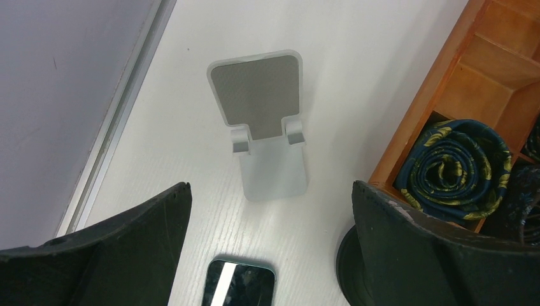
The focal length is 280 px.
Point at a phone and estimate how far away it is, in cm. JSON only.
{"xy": [241, 283], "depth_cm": 27.5}
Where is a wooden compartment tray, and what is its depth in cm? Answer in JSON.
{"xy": [481, 85], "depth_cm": 29.3}
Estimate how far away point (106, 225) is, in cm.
8.9
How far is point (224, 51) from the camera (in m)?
0.309
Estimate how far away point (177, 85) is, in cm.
30.7
